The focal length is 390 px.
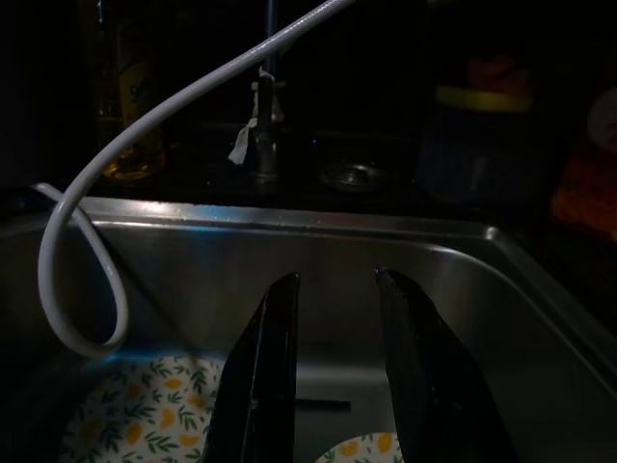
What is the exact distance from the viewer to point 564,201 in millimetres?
384

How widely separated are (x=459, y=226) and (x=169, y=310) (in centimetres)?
33.0

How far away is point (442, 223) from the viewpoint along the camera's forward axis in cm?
41.5

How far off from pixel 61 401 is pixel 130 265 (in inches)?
5.91

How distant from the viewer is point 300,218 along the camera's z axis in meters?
0.409

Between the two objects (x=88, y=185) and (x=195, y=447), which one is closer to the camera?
(x=88, y=185)

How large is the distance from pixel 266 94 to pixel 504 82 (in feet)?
0.763

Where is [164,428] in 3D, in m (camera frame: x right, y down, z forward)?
(-0.145, 0.207, 0.377)

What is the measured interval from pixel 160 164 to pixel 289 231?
0.172 meters

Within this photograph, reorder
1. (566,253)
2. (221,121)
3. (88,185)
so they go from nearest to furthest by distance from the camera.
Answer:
(88,185)
(566,253)
(221,121)

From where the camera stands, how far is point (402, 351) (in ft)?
0.265

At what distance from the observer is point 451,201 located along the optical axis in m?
0.425

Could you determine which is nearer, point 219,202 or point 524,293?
point 524,293

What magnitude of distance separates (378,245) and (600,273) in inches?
7.42

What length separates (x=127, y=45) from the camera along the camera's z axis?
1.189ft

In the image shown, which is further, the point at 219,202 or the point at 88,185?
the point at 219,202

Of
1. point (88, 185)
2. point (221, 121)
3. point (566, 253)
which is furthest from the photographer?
point (221, 121)

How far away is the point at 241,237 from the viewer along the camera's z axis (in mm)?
400

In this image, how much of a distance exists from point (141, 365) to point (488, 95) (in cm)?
46.6

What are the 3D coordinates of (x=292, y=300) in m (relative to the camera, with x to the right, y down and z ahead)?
(-0.004, 0.018, 0.088)

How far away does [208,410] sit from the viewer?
1.324 feet

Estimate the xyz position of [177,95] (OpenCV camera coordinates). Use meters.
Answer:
(-0.101, -0.094, 0.295)

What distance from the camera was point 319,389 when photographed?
1.424 feet
